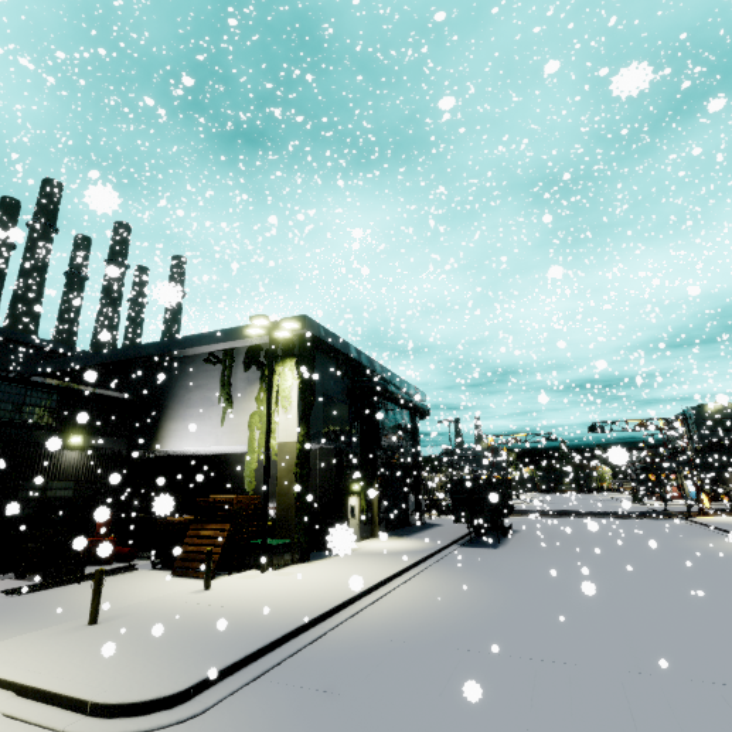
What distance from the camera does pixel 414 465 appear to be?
38.3 meters

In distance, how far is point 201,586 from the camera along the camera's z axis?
585 inches

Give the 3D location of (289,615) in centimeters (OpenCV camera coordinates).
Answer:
(-198, 620, 1170)

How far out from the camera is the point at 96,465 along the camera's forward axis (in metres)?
21.1

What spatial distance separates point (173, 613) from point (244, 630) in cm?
259

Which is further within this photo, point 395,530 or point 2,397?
point 395,530

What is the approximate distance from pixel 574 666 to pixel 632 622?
13.1 feet

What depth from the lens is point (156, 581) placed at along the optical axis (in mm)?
16487

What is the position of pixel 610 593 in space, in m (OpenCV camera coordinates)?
(7.60, 7.11, 15.36)

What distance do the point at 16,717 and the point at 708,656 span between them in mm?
12560

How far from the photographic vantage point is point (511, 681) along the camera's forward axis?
8.65 meters

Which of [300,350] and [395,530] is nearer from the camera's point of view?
[300,350]

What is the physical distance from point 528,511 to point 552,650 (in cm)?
4424

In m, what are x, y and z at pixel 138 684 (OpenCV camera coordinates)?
(-3.78, 5.21, 7.59)

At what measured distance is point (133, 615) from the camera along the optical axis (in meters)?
11.6

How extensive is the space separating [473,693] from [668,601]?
13103mm

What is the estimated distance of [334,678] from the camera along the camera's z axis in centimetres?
864

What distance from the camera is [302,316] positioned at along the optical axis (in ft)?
68.4

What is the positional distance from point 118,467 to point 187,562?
25.6 feet

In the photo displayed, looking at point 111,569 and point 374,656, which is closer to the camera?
point 374,656

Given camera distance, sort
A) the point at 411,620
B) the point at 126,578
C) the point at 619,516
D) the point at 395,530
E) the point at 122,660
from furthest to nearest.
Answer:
the point at 619,516 > the point at 395,530 > the point at 126,578 > the point at 411,620 > the point at 122,660

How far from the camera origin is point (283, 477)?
1994 cm

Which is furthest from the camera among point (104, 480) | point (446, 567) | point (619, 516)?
point (619, 516)
